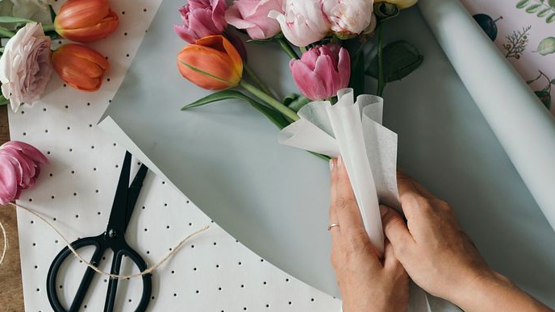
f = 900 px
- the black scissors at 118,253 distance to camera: 89 cm
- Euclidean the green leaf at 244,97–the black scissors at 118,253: 20 cm
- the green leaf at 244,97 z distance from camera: 87 cm
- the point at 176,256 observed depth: 90 cm
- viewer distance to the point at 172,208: 90 cm
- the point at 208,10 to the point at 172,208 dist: 21 cm
